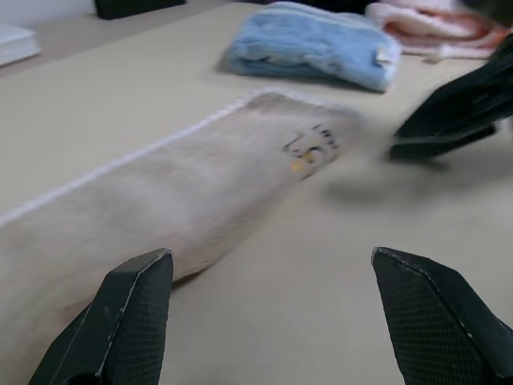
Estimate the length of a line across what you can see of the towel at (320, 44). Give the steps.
Actual size: about 15.9 cm
Edges: (237, 34), (399, 54)
Apparent size = sqrt((399 - 237)^2 + (54 - 34)^2) = 163 px
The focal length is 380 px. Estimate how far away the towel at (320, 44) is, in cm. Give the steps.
Distance = focal length * actual size / apparent size = 380 * 15.9 / 163 = 37.1 cm
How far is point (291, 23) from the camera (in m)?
0.40
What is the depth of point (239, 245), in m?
0.19
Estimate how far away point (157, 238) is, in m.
0.19
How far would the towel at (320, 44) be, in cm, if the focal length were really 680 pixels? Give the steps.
Distance = focal length * actual size / apparent size = 680 * 15.9 / 163 = 66.3 cm
